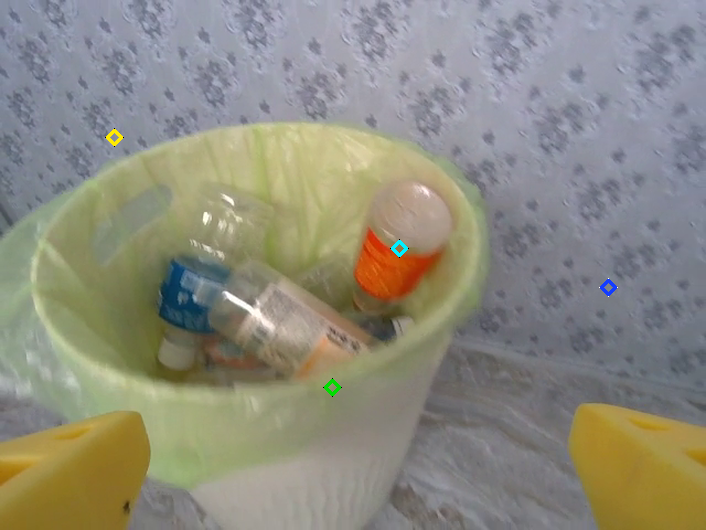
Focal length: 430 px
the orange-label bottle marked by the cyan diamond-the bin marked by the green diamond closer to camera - the bin
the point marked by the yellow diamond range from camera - 538 millimetres
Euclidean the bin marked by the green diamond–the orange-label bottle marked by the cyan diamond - 118 millimetres
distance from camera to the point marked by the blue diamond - 479 millimetres
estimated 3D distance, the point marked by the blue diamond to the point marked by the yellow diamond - 618 millimetres
